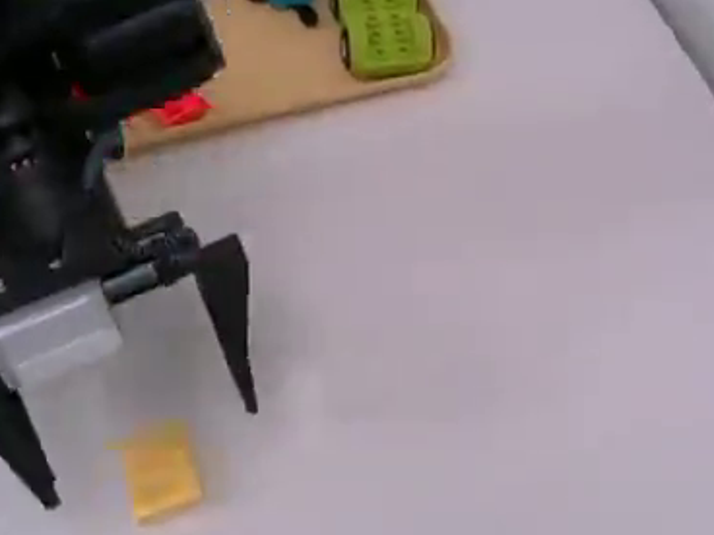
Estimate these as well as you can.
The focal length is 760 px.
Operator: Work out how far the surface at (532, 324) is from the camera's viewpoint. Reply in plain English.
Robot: It's about 17.2 inches away.
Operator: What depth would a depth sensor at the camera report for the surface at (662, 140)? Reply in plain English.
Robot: Close to 20.0 inches.
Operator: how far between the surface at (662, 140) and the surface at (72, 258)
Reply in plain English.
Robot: approx 15.7 inches
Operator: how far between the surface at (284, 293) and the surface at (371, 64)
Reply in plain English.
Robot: I'd say 6.7 inches.
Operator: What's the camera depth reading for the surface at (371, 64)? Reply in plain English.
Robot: 19.9 inches from the camera.
